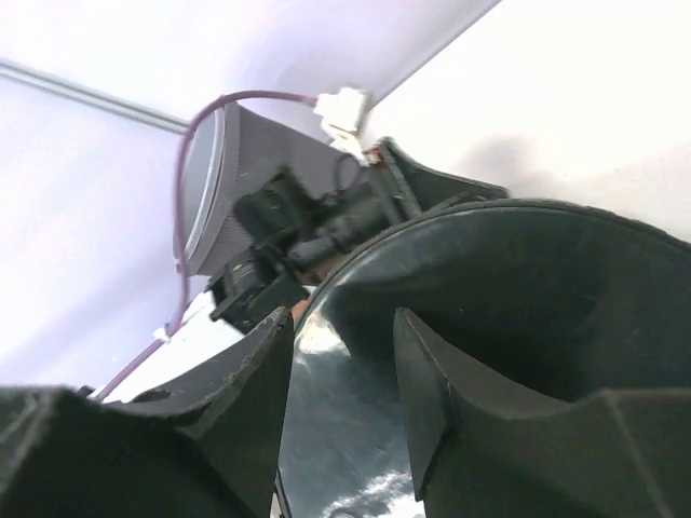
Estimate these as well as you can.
camera to the point at 225,190 distance pls
Reply in plain English.
Answer: The depth is 53.7 cm.
Say the depth of the point at 329,227. Reply in plain English.
Answer: It's 38.5 cm away.
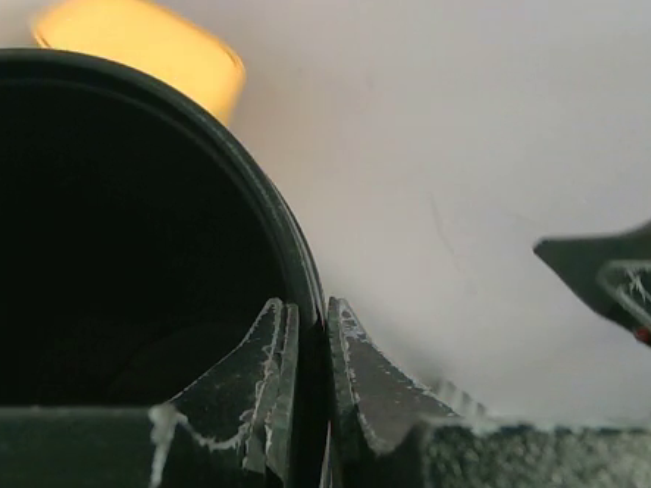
camera to the point at 152,399 distance pls
Reply in plain English.
Answer: The depth is 21.7 cm.
Say the depth of the point at 579,315. Reply in plain English.
Answer: It's 78.7 cm away.
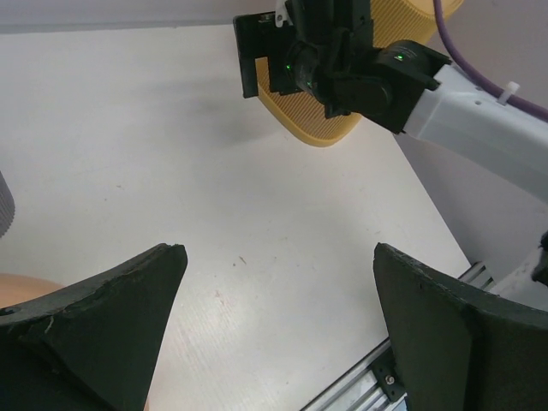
camera to the point at 91,38 distance pls
Reply in plain English.
Answer: The depth is 56.4 cm.
Say the depth of the point at 20,225. Reply in plain English.
Answer: It's 42.5 cm away.
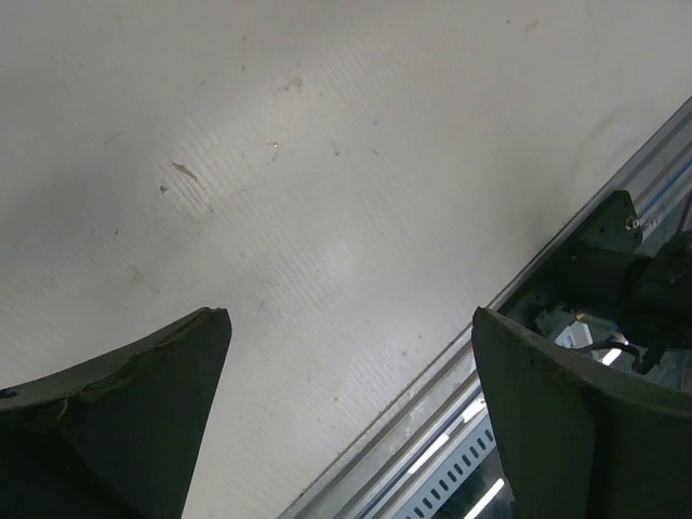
camera to the point at 221,280 distance pls
Reply in plain English.
Answer: The depth is 26.6 cm.
Say the depth of the point at 188,440. Reply in plain English.
Answer: It's 11.6 cm away.
